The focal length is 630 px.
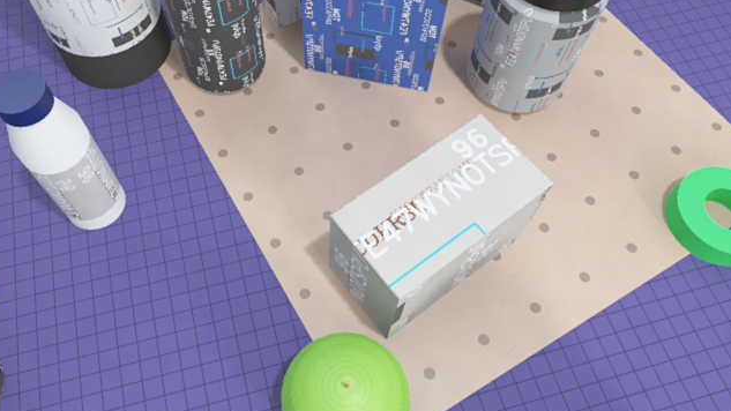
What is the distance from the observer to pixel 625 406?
40.4 centimetres

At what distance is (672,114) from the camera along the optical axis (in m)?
0.51

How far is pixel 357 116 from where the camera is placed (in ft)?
1.61

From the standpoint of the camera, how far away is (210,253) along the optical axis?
43.3 cm

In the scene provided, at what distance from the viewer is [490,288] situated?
43.3 cm

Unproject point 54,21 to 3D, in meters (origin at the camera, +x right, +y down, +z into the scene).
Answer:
(-0.217, -0.129, 0.424)

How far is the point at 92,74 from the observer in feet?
1.55

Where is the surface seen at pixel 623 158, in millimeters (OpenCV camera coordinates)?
(191, -35, 484)

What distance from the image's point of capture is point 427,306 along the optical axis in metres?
0.42

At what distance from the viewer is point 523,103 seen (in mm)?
480

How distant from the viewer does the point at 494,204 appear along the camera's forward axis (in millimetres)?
368

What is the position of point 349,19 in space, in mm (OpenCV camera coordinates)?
(-12, -133, 446)
